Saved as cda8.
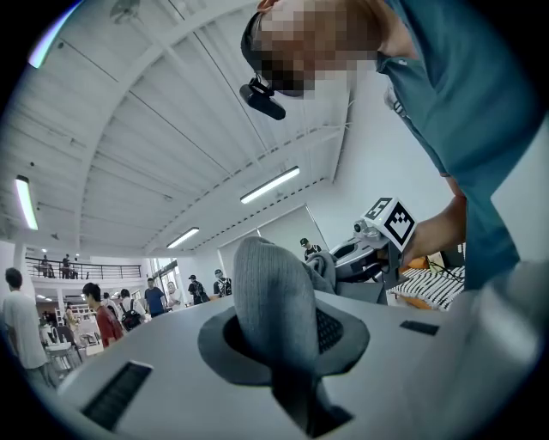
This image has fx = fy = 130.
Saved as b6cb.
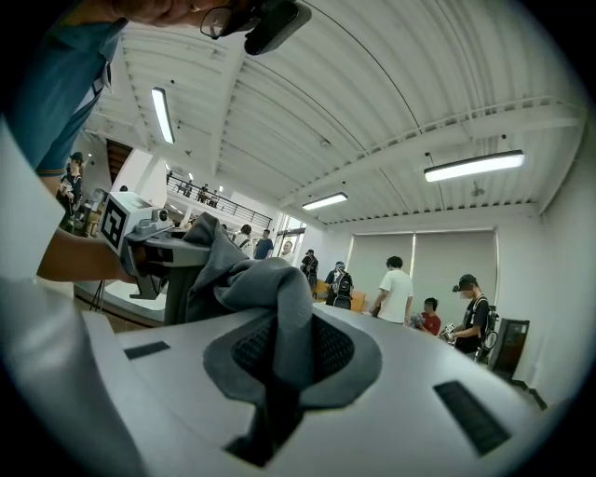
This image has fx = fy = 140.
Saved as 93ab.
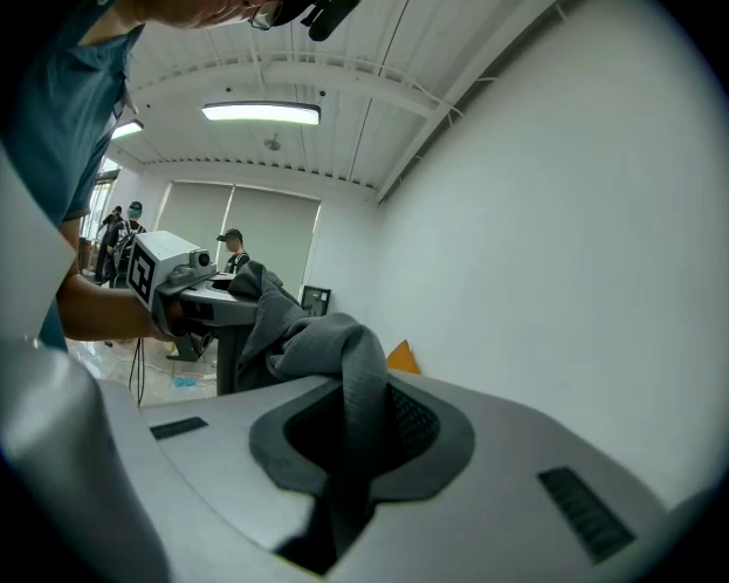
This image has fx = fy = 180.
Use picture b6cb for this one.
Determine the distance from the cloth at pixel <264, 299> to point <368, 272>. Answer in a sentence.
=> The distance is about 3.83 m.
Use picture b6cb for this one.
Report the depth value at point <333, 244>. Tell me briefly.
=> Around 4.45 m.
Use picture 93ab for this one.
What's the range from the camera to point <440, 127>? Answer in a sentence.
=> The camera is 1.21 m from point <440, 127>.
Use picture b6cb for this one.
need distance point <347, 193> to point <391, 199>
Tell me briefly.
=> Around 0.88 m, point to point.
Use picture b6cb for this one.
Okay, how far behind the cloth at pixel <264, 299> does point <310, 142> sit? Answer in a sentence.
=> My estimate is 1.61 m.
